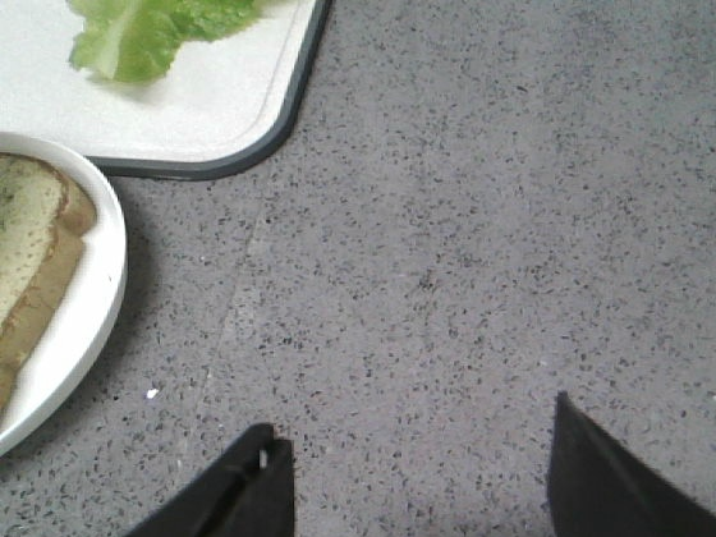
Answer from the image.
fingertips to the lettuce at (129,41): 15.0cm to the left / 7.7cm up / 26.0cm forward
